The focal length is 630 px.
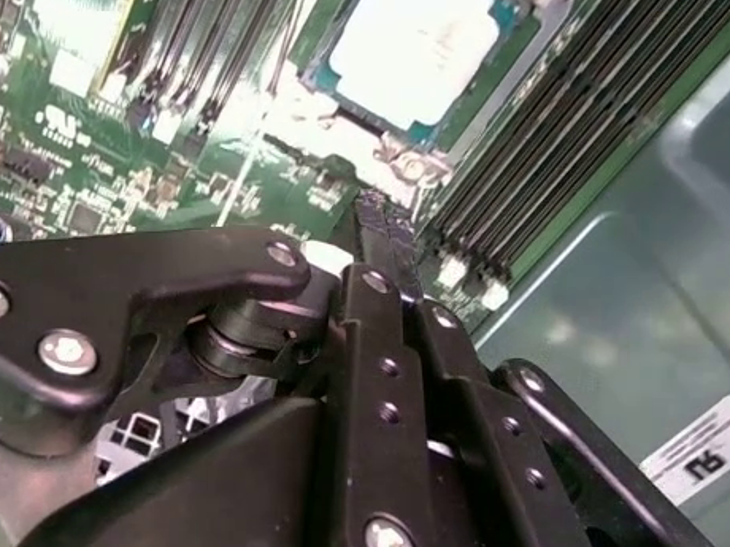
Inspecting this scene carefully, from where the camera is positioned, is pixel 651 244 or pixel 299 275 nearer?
pixel 299 275

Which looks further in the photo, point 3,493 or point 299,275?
point 299,275

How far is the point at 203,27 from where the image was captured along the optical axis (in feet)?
0.661

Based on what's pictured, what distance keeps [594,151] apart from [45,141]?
0.651 feet

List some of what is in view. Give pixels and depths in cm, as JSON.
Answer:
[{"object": "cpu", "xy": [426, 37], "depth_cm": 20.1}]

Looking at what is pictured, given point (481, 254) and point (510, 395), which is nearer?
point (510, 395)

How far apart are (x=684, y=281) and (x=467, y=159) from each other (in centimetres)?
8.3

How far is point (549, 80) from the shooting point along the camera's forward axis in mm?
215

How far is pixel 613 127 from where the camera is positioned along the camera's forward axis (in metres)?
0.224

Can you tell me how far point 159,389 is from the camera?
9.9 centimetres

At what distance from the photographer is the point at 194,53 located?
0.206 metres

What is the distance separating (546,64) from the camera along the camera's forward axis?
21.4cm

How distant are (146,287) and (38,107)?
0.553 feet

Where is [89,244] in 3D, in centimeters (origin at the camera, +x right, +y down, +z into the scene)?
(-3.9, -0.4, 8.7)

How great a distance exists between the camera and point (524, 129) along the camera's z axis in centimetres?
22.3

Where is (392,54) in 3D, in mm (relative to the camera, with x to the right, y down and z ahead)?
(9, -70, 203)

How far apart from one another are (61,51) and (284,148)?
0.271ft

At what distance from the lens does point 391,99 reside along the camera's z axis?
0.692 feet
